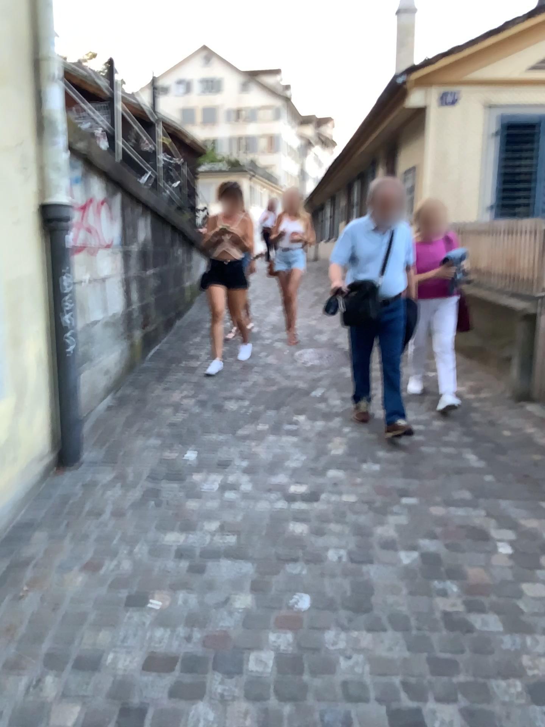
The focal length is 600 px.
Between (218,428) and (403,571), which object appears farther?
(218,428)

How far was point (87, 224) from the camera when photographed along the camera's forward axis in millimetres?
3828

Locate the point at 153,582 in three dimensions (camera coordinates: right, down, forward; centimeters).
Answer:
(-43, 83, 222)

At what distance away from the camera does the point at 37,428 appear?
2.90 m

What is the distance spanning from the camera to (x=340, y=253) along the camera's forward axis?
386cm

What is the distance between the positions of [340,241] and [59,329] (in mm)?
1824

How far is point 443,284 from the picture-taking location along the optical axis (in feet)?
14.5

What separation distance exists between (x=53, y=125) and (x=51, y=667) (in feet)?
7.96

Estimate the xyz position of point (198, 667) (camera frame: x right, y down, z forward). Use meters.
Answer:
(-0.22, 0.94, 1.82)

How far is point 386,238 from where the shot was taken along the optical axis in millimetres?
3756

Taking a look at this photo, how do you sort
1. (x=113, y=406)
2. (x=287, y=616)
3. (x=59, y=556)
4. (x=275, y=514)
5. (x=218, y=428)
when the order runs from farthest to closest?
(x=113, y=406)
(x=218, y=428)
(x=275, y=514)
(x=59, y=556)
(x=287, y=616)

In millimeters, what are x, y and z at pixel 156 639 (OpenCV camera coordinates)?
(-369, 907, 1928)

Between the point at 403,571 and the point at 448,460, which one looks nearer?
the point at 403,571

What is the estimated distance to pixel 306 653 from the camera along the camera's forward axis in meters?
1.89

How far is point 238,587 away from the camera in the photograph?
2.21m

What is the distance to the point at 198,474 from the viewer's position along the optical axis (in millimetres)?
3129

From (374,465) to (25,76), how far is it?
2608 mm

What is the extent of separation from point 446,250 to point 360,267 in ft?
3.13

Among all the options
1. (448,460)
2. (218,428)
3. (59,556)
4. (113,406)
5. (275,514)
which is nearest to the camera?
(59,556)

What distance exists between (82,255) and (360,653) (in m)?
2.81

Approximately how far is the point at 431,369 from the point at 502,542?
1961 mm

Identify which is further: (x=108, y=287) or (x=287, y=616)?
(x=108, y=287)

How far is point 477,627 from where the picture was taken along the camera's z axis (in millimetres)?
2059
